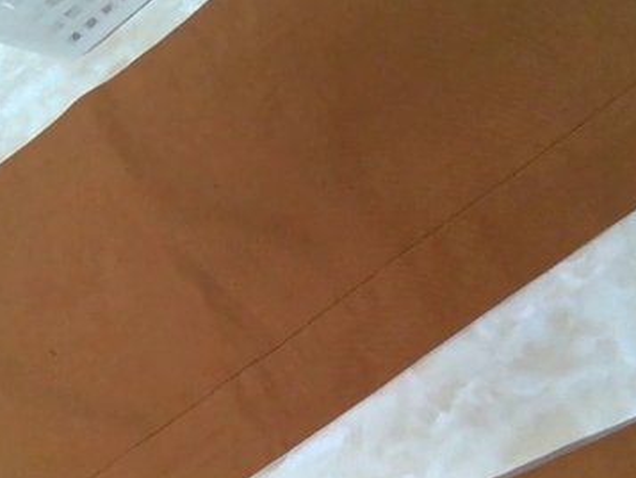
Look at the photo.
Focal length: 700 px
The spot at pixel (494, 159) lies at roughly 26.1 cm from the camera.
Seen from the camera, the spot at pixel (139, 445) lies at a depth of 28.3 cm.
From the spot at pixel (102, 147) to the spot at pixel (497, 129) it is 17.9 cm.
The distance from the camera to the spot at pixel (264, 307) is 27.9 cm.
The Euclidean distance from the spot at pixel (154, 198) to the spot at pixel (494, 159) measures 14.6 cm.
